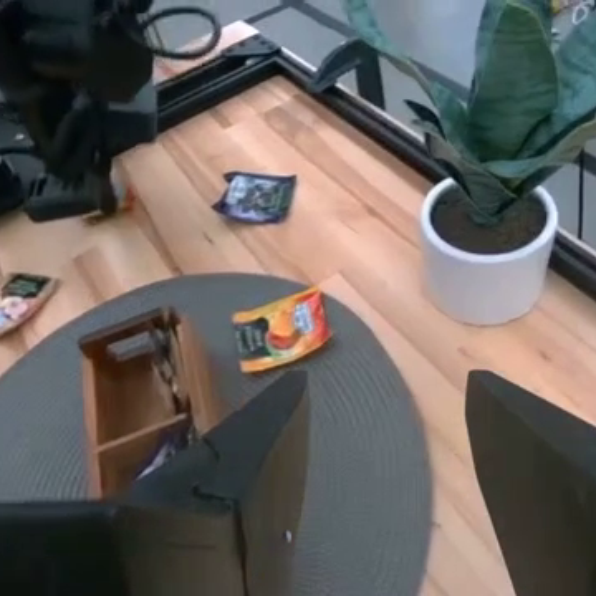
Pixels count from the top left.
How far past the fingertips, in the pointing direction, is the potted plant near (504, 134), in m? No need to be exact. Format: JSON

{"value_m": 0.23}

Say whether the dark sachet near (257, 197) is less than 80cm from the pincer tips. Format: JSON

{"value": true}

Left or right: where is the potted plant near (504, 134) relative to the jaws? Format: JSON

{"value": "right"}

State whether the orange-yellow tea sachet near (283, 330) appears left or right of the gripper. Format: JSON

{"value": "left"}

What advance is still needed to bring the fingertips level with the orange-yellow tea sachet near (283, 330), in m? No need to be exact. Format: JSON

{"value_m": 0.30}

